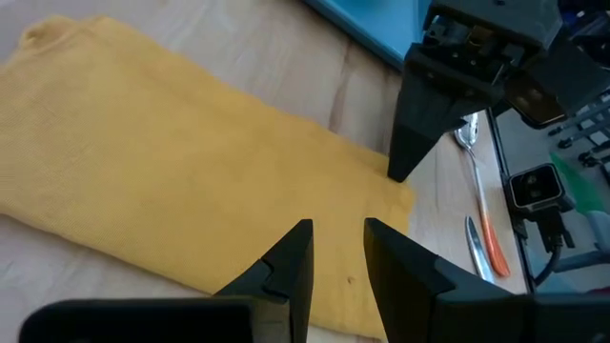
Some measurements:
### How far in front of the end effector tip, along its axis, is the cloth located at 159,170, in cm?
Approximately 4.7 cm

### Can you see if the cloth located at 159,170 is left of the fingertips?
Yes

